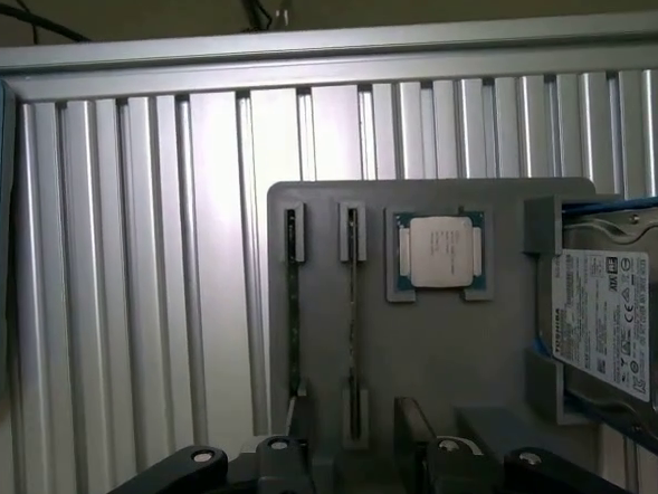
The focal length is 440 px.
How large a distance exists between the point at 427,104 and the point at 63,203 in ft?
0.814

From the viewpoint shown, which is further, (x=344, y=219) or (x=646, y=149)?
(x=646, y=149)

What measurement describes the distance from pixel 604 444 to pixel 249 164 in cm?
29.4

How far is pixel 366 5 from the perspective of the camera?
115.2 centimetres

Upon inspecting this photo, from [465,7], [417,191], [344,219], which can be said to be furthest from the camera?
[465,7]

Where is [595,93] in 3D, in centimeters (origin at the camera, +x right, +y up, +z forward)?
(17.4, 10.0, 28.7)

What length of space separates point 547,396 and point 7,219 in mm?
337

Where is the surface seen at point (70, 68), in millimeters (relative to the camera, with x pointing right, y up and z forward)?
(-171, 118, 284)

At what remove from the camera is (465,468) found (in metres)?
0.091

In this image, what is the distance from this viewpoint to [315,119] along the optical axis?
284 mm

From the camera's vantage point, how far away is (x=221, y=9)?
115.9 centimetres

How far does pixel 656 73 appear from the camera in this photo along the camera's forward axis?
0.287 m

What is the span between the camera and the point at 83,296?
0.283 m

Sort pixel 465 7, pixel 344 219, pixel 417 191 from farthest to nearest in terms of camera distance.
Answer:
pixel 465 7, pixel 417 191, pixel 344 219

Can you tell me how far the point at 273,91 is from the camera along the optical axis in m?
0.284

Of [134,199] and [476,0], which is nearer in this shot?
[134,199]

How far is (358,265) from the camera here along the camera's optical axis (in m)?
0.277

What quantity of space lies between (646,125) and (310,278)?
241 mm

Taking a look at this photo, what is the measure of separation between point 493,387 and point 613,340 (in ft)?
0.307

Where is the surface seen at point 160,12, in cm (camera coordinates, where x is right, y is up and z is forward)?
(-45.3, 62.9, 115.8)

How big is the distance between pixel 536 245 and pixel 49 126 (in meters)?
0.317

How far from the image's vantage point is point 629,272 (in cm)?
19.0

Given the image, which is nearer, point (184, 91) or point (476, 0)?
point (184, 91)
